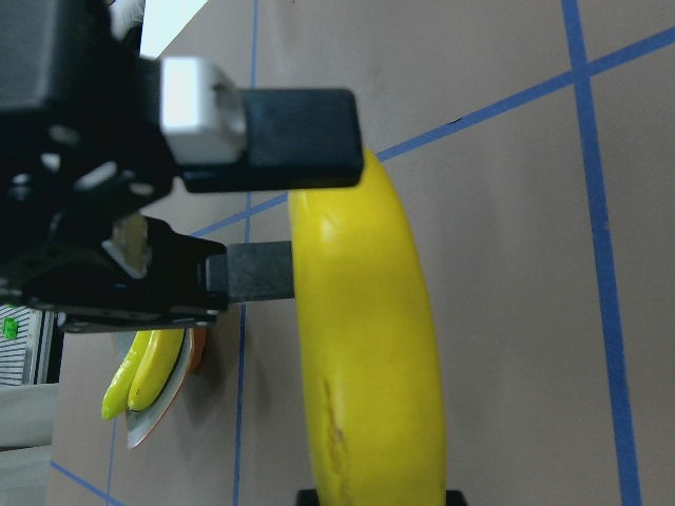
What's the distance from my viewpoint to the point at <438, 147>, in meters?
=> 0.392 m.
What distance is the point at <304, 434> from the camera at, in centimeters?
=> 46.0 cm.
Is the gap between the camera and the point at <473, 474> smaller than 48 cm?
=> Yep.
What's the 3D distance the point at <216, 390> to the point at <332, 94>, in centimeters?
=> 55.1 cm.
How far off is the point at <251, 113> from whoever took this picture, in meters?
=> 0.094 m.
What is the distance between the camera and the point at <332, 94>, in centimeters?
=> 10.3 cm.
